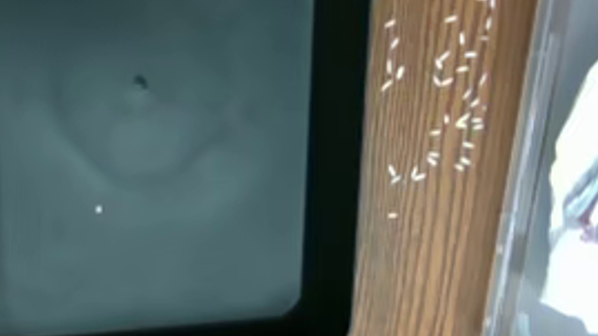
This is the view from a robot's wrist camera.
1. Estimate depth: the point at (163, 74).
0.331 metres
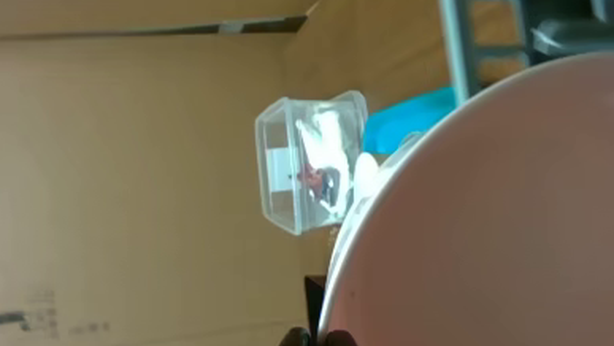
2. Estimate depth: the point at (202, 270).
1.106 metres
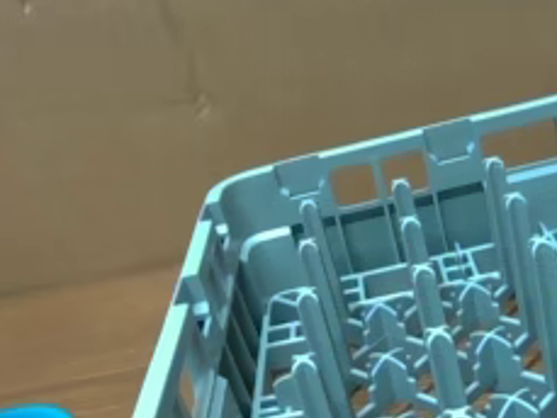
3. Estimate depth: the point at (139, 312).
0.600 metres
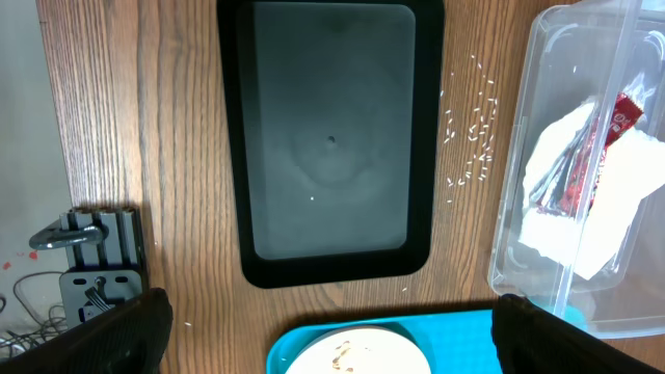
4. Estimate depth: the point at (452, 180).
0.369 metres
